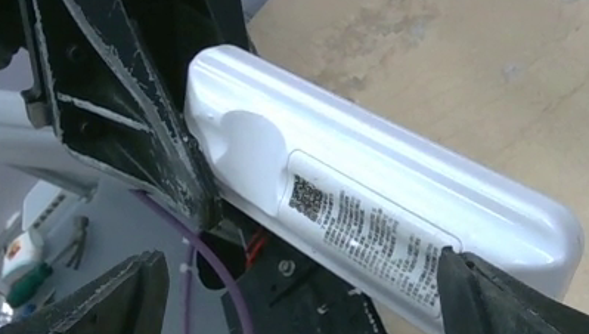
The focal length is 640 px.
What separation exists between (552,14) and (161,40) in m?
0.323

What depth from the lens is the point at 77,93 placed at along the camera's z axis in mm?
234

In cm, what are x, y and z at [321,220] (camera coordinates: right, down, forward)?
(0.7, 1.5, 17.9)

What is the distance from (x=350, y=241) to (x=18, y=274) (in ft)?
2.566

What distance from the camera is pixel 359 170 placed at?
16.8cm

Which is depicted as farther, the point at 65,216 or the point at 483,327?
the point at 65,216

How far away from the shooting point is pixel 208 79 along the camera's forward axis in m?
0.201

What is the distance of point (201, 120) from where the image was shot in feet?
0.663

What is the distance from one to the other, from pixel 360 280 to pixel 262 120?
0.053 metres

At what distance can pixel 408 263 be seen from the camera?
0.529 ft

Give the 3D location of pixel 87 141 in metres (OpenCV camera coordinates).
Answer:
(-0.077, -0.010, 0.242)

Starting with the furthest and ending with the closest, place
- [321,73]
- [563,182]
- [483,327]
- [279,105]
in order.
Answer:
[321,73] > [563,182] > [279,105] > [483,327]

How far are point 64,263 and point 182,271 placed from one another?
0.830 feet

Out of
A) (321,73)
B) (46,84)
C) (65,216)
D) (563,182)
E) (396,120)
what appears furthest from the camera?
(65,216)

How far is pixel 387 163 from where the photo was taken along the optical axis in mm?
164

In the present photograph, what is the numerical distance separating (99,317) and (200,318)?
51.6cm

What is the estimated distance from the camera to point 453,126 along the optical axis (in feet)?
1.565

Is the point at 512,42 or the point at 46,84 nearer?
the point at 46,84

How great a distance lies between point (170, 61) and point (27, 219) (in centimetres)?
77.0

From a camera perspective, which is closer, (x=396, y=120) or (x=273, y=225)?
(x=273, y=225)

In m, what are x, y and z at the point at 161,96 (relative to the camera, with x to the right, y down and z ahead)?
(-0.042, -0.022, 0.204)

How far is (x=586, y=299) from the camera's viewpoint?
363 mm

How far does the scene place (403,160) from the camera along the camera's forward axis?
163 mm
